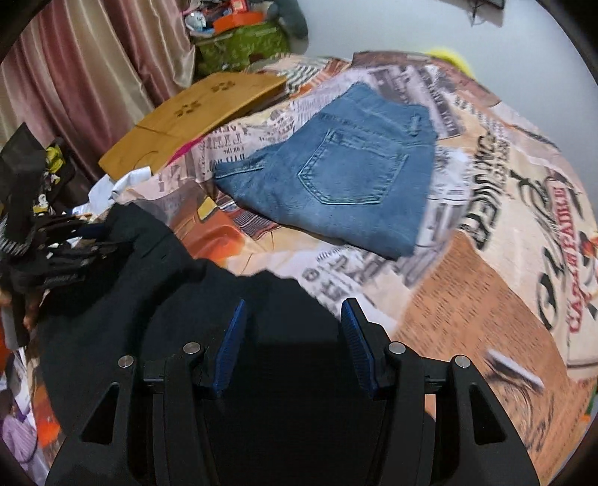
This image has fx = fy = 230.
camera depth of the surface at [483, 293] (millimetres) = 150
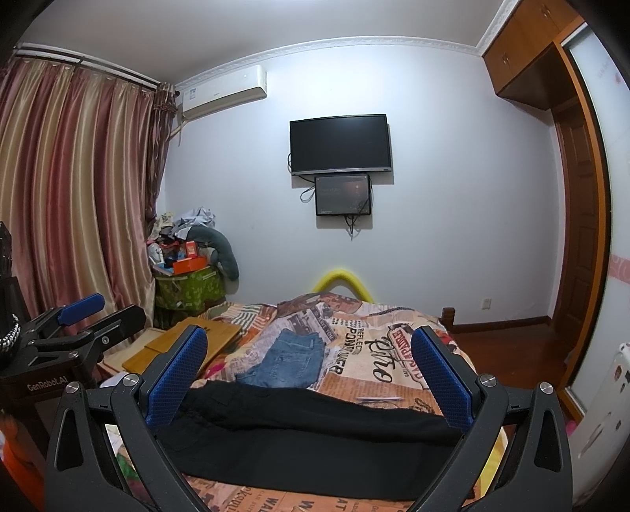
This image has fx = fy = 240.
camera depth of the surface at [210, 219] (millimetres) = 1945
